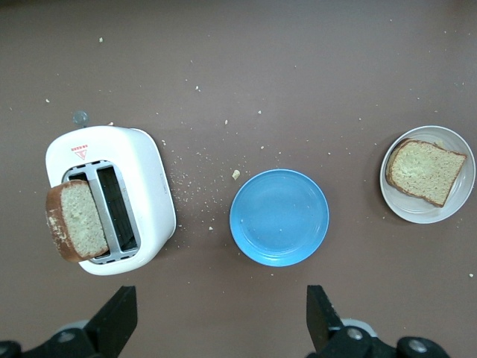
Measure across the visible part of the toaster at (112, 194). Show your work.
Real span ≈ 21.6 cm
Edges: (90, 126), (137, 267)
Apparent span = √((137 − 90)² + (267 − 126)²) = 149 px
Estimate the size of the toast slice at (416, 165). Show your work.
Real span ≈ 13.8 cm
Edges: (390, 155), (454, 181)
Apparent span = √((454 − 390)² + (181 − 155)²) = 69 px
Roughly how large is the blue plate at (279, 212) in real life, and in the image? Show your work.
Real span ≈ 19.8 cm
Edges: (229, 217), (329, 217)
Apparent span = 329 − 229 = 100 px
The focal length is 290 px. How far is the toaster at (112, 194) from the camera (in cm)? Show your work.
Depth = focal length × real span / apparent span = 290 × 21.6 / 149 = 42.0 cm
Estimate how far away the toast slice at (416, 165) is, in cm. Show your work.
Depth = focal length × real span / apparent span = 290 × 13.8 / 69 = 58.0 cm
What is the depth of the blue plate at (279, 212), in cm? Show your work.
Depth = focal length × real span / apparent span = 290 × 19.8 / 100 = 57.4 cm
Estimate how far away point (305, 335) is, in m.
0.628
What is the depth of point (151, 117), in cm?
56.2
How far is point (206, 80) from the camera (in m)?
0.558
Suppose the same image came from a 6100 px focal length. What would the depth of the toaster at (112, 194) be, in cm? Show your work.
Depth = focal length × real span / apparent span = 6100 × 21.6 / 149 = 884.3 cm
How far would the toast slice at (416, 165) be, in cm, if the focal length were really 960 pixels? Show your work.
Depth = focal length × real span / apparent span = 960 × 13.8 / 69 = 192.0 cm
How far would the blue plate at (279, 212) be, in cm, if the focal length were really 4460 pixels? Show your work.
Depth = focal length × real span / apparent span = 4460 × 19.8 / 100 = 883.1 cm
